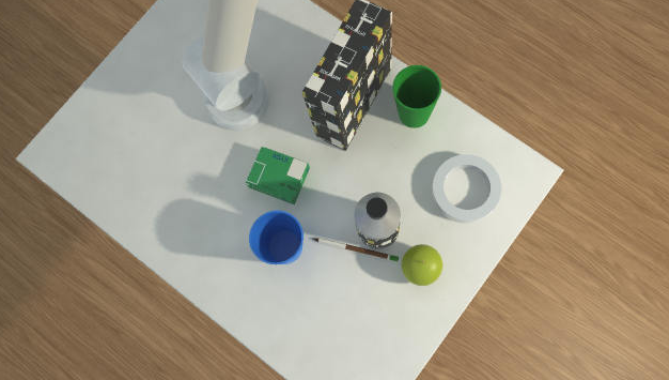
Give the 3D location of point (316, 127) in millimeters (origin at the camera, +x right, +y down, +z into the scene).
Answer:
(-29, -101, 1062)

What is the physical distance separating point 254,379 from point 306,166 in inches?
41.16

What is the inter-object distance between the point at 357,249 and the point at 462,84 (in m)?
1.185

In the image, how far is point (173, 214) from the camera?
1103 mm

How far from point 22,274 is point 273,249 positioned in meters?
1.318

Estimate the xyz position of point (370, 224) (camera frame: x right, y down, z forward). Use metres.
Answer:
(0.052, 0.050, 0.940)

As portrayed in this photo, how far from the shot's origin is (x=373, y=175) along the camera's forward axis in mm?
1092

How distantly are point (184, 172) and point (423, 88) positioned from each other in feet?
1.411

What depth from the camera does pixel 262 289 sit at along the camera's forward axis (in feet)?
3.476

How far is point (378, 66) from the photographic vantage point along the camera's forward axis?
3.401 ft

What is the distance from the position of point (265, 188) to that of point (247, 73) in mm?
194

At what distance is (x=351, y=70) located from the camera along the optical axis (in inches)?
36.57

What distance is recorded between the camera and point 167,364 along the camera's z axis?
1.945 m

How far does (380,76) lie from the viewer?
1085 mm

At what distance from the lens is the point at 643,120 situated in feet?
6.601

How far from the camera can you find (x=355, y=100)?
3.259 feet

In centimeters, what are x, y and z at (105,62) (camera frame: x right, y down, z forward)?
(-41.3, -22.9, 118.3)
